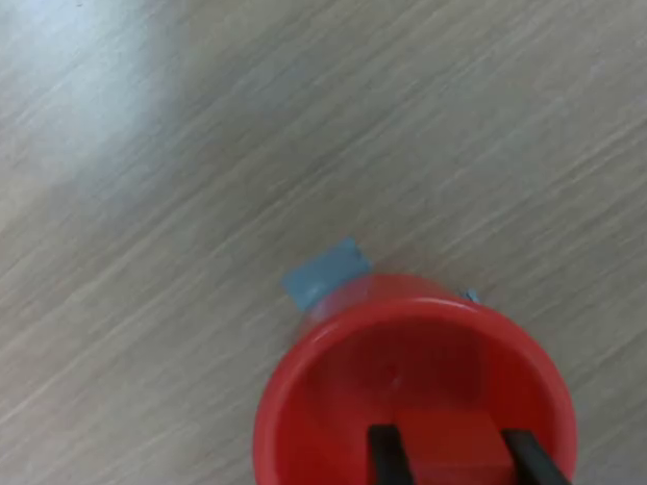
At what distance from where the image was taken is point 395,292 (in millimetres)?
194

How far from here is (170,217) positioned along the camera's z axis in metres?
0.25

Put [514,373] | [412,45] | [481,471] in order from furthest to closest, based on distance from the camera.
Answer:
[412,45] > [514,373] > [481,471]

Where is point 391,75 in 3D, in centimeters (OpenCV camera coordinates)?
(2.6, -6.3, 24.3)

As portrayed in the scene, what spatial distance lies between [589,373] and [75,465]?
0.21 m

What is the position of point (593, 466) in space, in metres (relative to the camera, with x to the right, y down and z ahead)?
(0.113, 0.094, 0.270)

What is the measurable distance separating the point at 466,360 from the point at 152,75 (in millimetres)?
164

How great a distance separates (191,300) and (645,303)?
18.2 centimetres

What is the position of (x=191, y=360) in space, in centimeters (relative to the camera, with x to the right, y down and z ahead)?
(-5.4, 4.8, 25.9)

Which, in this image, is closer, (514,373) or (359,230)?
(514,373)

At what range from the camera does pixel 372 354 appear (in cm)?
25.5

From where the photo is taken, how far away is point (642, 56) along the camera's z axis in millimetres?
243

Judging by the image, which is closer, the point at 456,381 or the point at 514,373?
the point at 514,373

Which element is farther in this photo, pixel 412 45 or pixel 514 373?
pixel 412 45

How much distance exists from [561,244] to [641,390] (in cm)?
7.2

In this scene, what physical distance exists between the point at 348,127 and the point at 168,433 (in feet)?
0.48

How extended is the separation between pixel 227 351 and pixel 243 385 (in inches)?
0.63

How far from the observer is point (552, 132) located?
9.74 inches

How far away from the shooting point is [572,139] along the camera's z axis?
0.25m

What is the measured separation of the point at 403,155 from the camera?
0.813ft

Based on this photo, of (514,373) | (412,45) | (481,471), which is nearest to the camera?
(481,471)

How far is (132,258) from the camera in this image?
0.25m

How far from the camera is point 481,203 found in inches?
9.90
